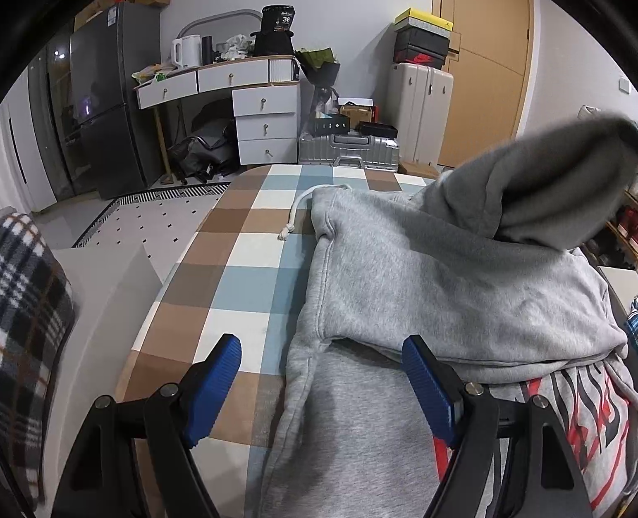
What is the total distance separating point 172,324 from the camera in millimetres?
217

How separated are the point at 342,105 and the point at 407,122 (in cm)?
33.5

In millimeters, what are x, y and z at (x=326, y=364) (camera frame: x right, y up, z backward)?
(6, -80, -186)

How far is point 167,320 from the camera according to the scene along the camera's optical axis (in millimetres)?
220

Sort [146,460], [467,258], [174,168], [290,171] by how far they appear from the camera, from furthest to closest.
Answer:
1. [174,168]
2. [290,171]
3. [467,258]
4. [146,460]

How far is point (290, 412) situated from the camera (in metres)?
0.155

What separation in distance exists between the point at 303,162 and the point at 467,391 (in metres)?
1.105

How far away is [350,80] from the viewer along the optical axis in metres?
1.373

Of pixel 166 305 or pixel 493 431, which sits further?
pixel 166 305

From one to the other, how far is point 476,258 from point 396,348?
12.4 centimetres

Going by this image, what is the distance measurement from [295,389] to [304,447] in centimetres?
4.5

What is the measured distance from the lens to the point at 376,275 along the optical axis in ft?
0.704

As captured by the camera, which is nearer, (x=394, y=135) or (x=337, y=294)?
(x=337, y=294)

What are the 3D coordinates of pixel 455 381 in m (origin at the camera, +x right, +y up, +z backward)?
(0.048, -0.042, -0.074)

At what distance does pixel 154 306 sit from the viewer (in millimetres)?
231

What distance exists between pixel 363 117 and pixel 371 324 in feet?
3.769

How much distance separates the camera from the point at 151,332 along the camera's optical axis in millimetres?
207

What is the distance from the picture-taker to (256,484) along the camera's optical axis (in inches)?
4.79

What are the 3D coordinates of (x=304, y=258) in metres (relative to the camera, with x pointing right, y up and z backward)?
(-0.016, 0.000, -0.289)

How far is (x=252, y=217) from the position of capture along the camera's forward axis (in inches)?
13.90

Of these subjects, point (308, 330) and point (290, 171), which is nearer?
point (308, 330)

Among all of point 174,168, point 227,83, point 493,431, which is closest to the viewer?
point 493,431

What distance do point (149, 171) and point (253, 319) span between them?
1635 millimetres
